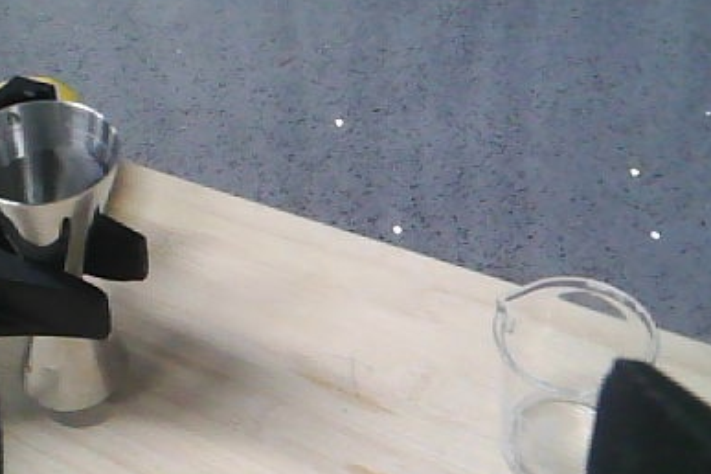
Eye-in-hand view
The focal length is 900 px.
The lateral correction needed for the jigger is to the left.
The depth of the jigger is 0.286 metres.
